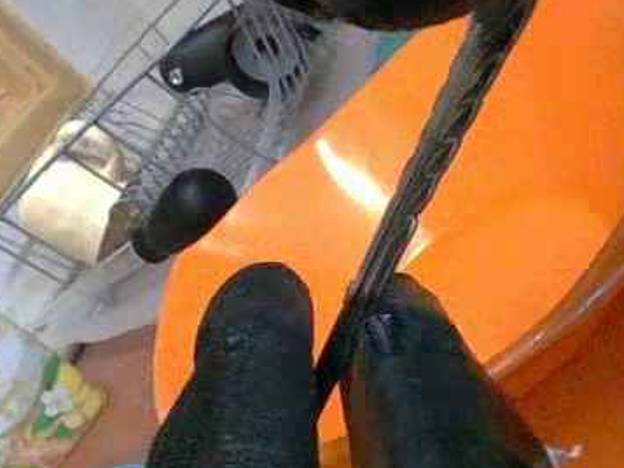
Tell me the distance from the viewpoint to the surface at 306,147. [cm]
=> 30.1
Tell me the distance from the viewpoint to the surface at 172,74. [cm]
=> 63.9
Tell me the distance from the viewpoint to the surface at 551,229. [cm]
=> 23.7
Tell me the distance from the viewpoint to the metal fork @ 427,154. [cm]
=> 8.1
